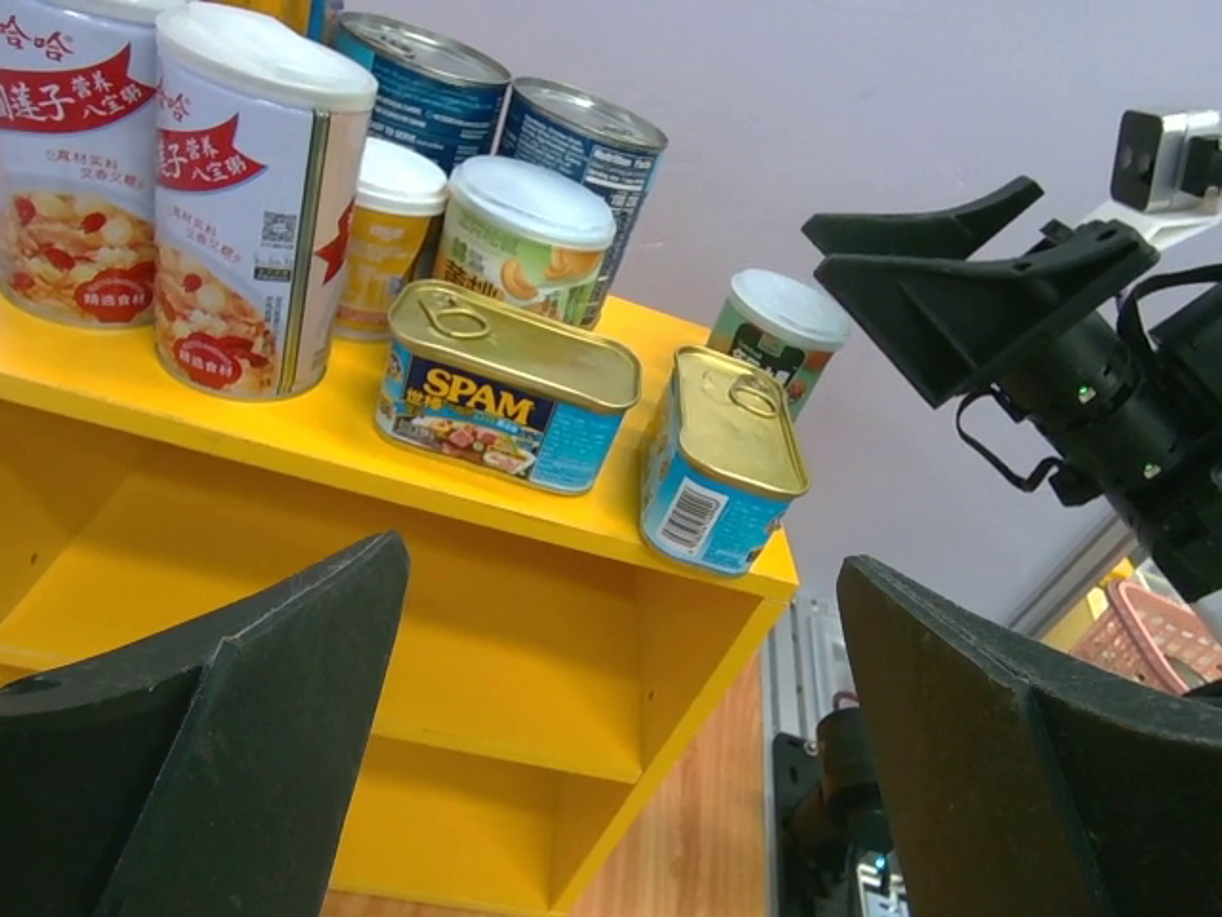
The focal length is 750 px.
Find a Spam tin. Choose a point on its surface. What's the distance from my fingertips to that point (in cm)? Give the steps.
Where the fingertips would meet: at (619, 558), depth ≈ 14.9 cm
Spam tin: at (493, 386), depth ≈ 28.0 cm
Ahead = object depth - fingertip depth = 28.0 - 14.9 = 13.1 cm
Right of the fingertips ≈ -4.8 cm
Down from the fingertips ≈ -4.8 cm
Straight-line distance = √(ahead² + right² + down²) = √(13.1² + (-4.8)² + (-4.8)²) = 14.8 cm
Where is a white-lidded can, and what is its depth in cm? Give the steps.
Position in the image: (401, 186)
Edges: (379, 338), (408, 150)
Span in the image = √((408 - 379)² + (338 - 150)²) = 190 px
Physical span ≈ 8.7 cm
Depth = focal length · physical span / span in the image = 750 · 8.7 / 190 = 34.3 cm
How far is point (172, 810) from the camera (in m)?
0.074
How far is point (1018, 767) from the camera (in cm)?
8.1
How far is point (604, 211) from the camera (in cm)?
34.3
